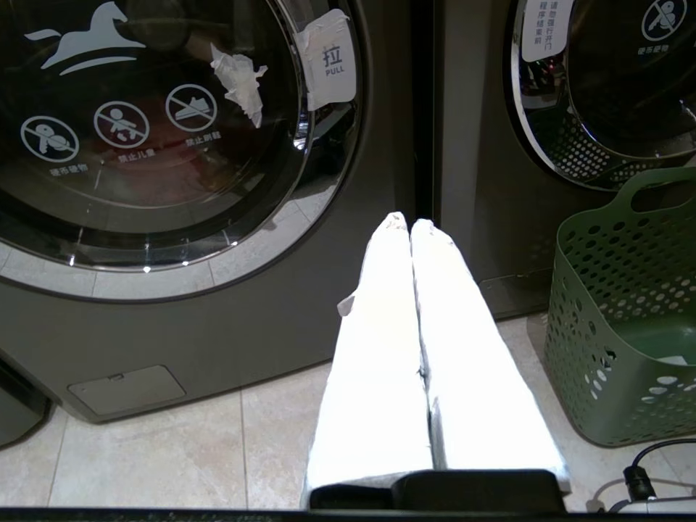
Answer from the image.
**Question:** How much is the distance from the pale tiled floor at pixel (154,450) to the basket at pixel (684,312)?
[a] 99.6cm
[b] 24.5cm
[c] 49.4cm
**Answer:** [a]

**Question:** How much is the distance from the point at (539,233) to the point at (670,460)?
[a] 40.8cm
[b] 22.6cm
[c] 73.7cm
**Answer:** [a]

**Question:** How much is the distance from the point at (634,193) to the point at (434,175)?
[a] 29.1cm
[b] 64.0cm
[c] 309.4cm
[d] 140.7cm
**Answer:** [a]

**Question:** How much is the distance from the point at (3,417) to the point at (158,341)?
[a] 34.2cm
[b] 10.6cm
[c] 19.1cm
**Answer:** [a]

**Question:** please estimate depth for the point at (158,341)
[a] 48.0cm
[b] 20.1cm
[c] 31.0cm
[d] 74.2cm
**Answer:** [d]

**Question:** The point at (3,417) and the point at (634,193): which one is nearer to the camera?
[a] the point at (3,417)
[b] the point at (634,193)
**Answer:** [b]

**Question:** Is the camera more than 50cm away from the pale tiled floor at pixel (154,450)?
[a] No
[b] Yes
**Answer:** [b]

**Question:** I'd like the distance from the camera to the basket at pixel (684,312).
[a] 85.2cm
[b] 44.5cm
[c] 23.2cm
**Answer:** [a]

